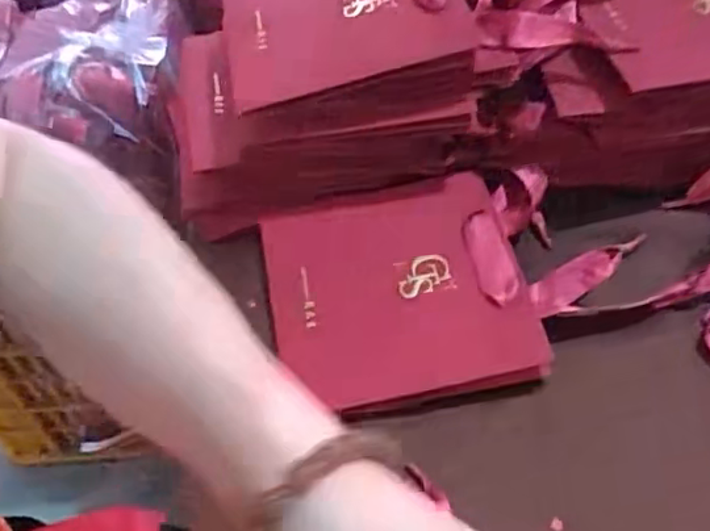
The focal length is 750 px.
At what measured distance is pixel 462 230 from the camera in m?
0.432

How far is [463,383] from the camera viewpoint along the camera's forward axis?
0.384 metres

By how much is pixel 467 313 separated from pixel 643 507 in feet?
0.463

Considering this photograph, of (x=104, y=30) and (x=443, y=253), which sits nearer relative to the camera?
(x=443, y=253)

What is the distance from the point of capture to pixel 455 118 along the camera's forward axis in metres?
0.422

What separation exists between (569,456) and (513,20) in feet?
0.811

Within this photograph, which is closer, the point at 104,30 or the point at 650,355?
the point at 650,355

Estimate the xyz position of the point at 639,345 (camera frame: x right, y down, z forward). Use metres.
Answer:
(0.157, 0.044, 0.414)

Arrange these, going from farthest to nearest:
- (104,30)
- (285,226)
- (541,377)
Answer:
(104,30), (285,226), (541,377)

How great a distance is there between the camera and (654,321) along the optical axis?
0.421 m

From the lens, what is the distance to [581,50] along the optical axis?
0.422 m

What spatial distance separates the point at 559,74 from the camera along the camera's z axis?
0.428 m

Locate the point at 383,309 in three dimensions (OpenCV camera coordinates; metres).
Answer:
(0.016, 0.024, 0.415)

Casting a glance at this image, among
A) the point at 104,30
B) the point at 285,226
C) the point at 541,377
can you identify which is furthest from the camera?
the point at 104,30

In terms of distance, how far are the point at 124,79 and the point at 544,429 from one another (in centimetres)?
40.5

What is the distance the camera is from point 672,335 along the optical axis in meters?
0.411

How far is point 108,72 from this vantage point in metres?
0.580

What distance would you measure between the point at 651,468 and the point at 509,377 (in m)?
0.097

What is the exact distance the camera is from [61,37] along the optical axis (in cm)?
62.2

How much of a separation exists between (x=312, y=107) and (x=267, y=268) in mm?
98

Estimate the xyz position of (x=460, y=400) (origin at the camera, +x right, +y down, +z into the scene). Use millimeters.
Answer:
(56, 71, 393)

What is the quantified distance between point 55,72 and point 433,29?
306mm
